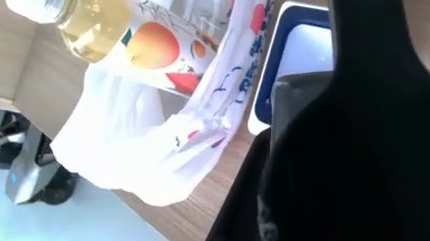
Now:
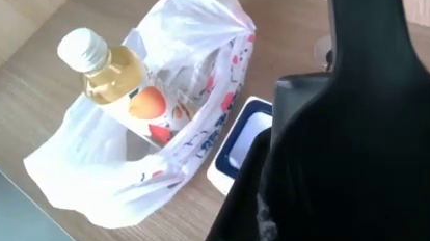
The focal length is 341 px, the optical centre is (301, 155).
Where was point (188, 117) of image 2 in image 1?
[215, 53]
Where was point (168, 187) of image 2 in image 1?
[212, 147]
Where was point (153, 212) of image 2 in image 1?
[204, 178]
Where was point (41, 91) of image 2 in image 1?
[72, 54]
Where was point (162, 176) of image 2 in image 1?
[201, 135]
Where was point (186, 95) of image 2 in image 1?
[211, 21]
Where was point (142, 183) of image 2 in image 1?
[181, 147]
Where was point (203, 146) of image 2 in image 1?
[241, 88]
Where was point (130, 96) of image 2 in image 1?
[123, 42]
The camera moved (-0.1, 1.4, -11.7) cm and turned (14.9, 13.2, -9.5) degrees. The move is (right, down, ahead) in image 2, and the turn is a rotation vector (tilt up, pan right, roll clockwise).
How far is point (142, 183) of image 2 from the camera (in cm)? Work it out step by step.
Same point in image 1: (181, 147)
Lens distortion: small
Without the rotation = (181, 147) rotated by (-14.9, -13.2, 9.5) degrees = (75, 212)
Shift in x = 75 - 142 = -67 px
Pixels from centre = 75 - 301 = -226 px
Depth = (focal length * move right - pixels from centre * move ahead) / shift = (341 * (-0.1) - (-226) * (-11.7)) / (-67) = (-34.1 - 2644.2) / (-67) = -2678.3 / (-67) = 40.0 cm
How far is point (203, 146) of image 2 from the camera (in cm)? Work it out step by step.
Same point in image 1: (241, 88)
Lens distortion: small
Without the rotation = (241, 88) rotated by (-14.9, -13.2, 9.5) degrees = (163, 160)
Shift in x = 163 - 203 = -40 px
Pixels from centre = 163 - 301 = -138 px
Depth = (focal length * move right - pixels from centre * move ahead) / shift = (341 * (-0.1) - (-138) * (-11.7)) / (-40) = (-34.1 - 1614.6) / (-40) = -1648.7 / (-40) = 41.2 cm
